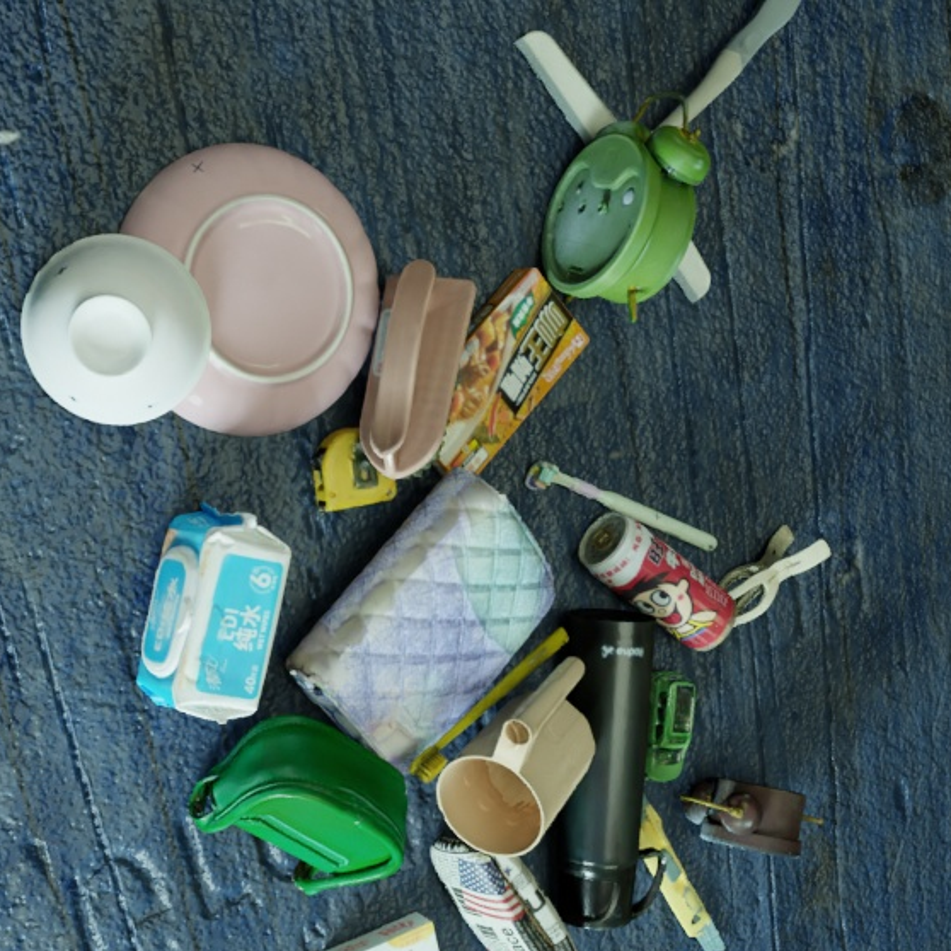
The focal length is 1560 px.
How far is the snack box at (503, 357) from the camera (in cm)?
113.6
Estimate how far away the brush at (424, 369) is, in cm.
105.9
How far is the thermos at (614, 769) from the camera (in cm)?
121.6
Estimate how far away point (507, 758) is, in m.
1.088
